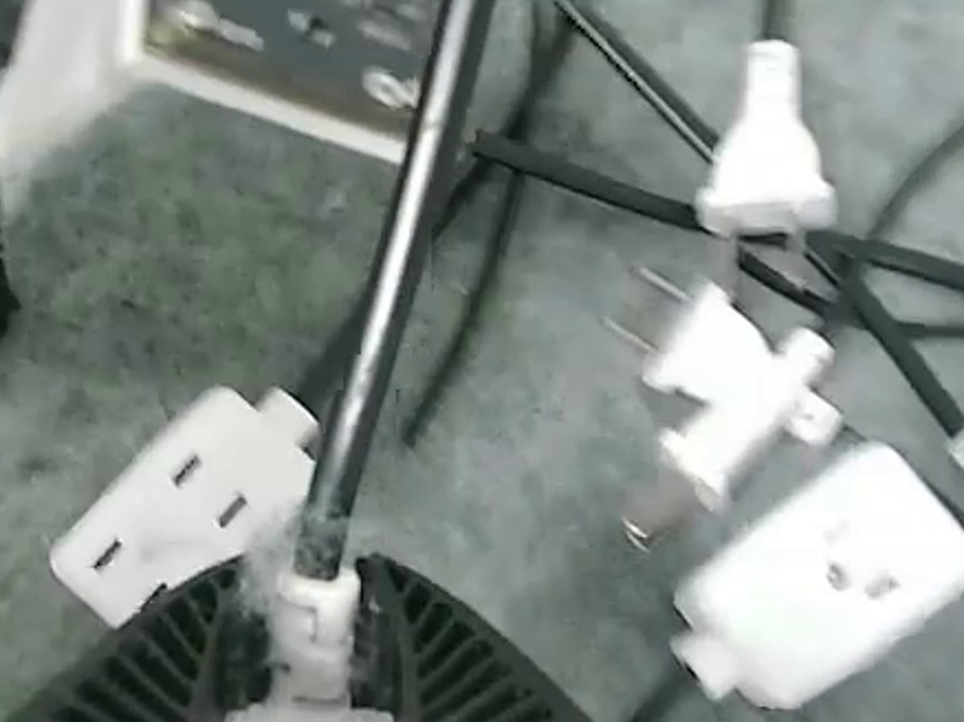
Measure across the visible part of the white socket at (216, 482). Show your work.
Actual size ≈ 5.8 cm
Edges: (90, 609), (296, 403)
Apparent size = √((296 − 90)² + (609 − 403)²) = 291 px
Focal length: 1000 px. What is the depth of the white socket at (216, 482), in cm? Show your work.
Depth = focal length × actual size / apparent size = 1000 × 5.8 / 291 = 19.9 cm
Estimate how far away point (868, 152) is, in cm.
22.3
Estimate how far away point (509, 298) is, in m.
0.222
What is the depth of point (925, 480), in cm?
21.1
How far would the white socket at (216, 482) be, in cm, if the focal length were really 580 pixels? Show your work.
Depth = focal length × actual size / apparent size = 580 × 5.8 / 291 = 11.6 cm
